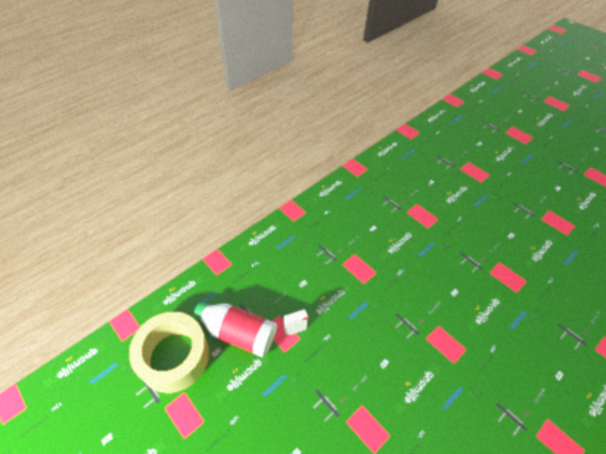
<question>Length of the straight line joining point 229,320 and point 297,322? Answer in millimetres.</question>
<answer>105</answer>
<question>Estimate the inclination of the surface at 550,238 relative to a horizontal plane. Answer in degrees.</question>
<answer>0</answer>
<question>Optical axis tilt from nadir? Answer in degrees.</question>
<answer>37</answer>
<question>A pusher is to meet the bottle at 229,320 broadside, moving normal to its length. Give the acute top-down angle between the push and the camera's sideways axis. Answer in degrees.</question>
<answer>72</answer>
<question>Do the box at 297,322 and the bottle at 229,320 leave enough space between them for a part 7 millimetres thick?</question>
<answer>Yep.</answer>
